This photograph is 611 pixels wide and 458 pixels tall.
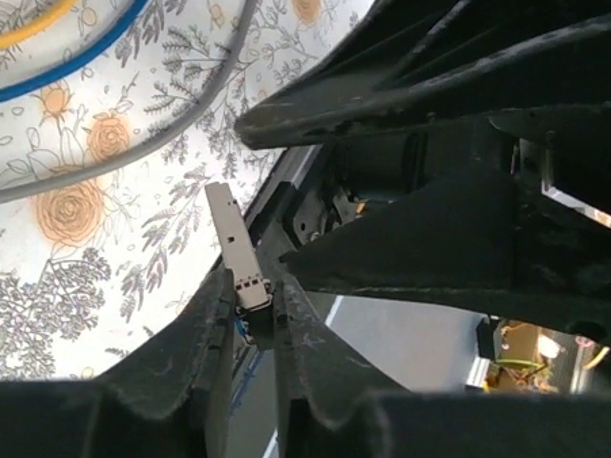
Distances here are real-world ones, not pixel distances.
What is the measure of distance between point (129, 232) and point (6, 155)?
0.275ft

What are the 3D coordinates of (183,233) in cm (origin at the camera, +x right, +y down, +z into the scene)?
(-7.7, 0.3, 35.9)

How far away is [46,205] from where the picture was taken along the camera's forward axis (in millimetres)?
279

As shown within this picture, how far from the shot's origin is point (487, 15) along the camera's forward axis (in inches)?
5.42

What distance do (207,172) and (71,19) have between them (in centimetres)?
12.7

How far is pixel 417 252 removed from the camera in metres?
0.165

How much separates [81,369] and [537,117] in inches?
9.97

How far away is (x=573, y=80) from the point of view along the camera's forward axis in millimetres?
111

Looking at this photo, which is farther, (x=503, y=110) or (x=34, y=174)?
(x=34, y=174)

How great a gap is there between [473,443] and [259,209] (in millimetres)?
397

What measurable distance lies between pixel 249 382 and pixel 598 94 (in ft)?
1.158

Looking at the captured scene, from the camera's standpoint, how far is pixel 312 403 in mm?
68

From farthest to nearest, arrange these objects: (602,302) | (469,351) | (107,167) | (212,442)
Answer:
1. (469,351)
2. (107,167)
3. (602,302)
4. (212,442)

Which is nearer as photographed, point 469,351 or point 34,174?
point 34,174

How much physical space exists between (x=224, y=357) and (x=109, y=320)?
0.236 meters

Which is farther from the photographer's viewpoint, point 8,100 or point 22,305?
point 22,305

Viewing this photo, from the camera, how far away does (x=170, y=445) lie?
48 mm

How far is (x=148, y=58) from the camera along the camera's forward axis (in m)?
0.324

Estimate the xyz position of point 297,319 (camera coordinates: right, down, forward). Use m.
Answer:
(-0.002, 0.017, 0.109)

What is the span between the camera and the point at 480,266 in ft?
0.515

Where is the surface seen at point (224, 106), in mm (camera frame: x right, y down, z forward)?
(-54, -81, 380)

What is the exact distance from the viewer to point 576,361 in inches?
127.10

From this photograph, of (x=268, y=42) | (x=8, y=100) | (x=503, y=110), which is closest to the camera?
(x=503, y=110)
